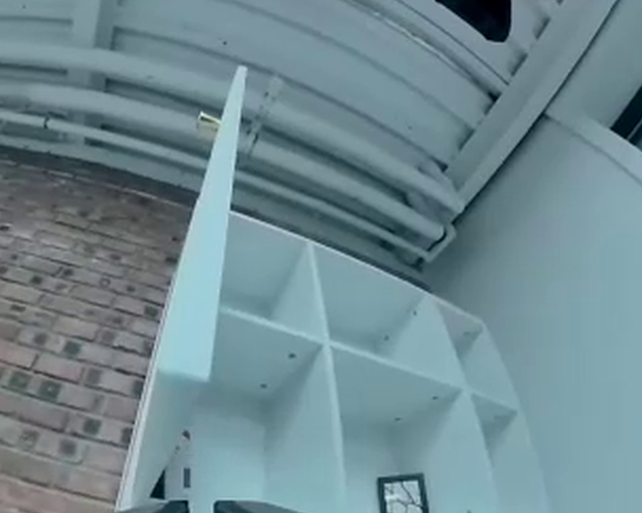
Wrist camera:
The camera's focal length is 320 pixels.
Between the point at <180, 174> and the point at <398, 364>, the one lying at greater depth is the point at <180, 174>.
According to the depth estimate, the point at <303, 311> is 0.70 metres from the camera.
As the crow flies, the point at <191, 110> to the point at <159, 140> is 0.23 metres.
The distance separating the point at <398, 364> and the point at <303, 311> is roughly 0.23 metres.
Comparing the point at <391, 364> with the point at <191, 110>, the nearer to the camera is the point at <391, 364>.
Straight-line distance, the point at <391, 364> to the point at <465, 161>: 1.48 metres.
